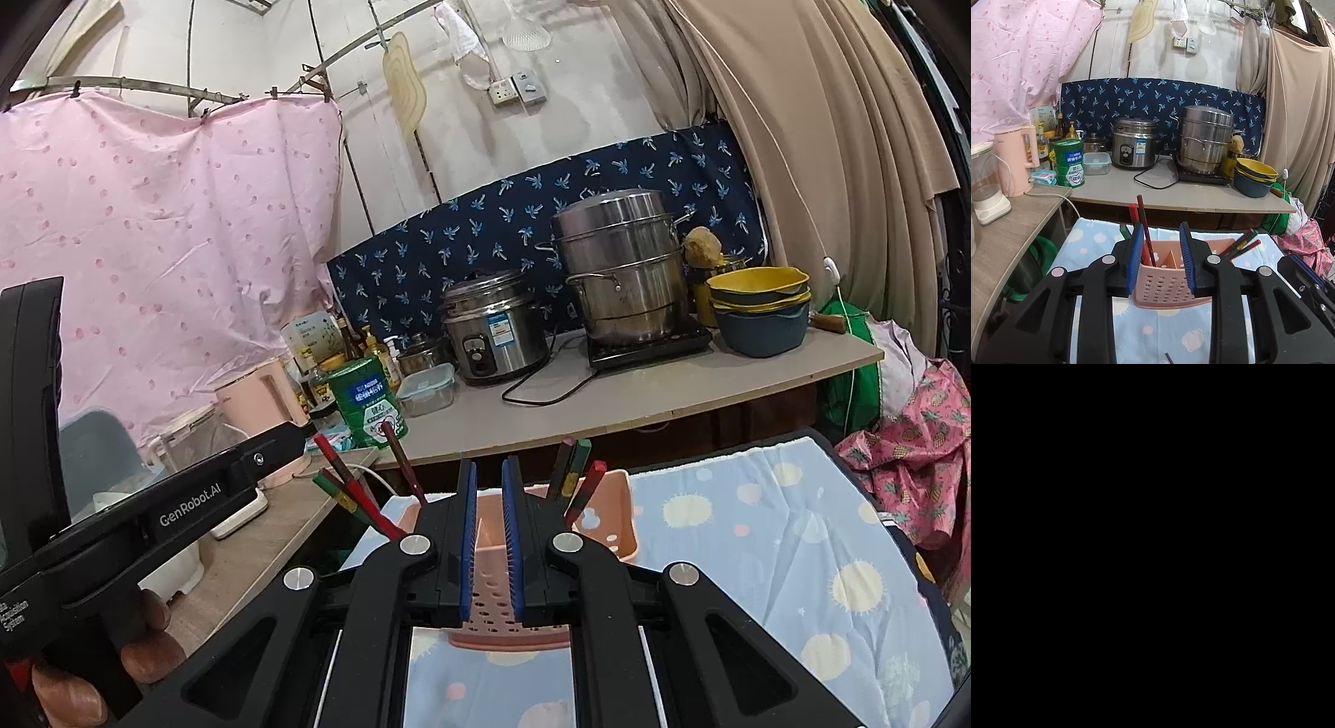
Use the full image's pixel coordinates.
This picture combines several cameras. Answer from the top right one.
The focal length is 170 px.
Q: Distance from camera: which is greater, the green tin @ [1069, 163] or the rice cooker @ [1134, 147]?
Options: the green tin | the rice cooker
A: the rice cooker
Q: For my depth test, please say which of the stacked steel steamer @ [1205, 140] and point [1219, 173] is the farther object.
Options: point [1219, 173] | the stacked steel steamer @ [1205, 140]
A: point [1219, 173]
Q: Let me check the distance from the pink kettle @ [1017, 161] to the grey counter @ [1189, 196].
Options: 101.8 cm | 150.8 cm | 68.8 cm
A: 68.8 cm
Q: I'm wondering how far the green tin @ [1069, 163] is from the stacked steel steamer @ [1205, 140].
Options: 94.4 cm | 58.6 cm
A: 58.6 cm
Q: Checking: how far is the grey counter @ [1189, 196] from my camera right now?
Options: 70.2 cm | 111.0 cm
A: 70.2 cm
